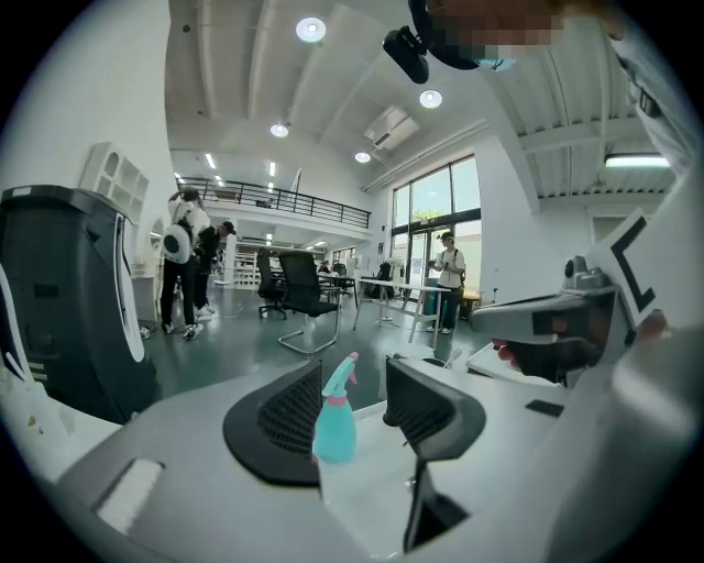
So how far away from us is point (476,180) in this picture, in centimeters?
331.5 cm
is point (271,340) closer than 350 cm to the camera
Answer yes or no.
yes
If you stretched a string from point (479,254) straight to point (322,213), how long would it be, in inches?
203.1 in
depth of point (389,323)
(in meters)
2.697 m
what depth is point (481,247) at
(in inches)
134.6 in
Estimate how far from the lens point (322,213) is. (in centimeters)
583.4 cm
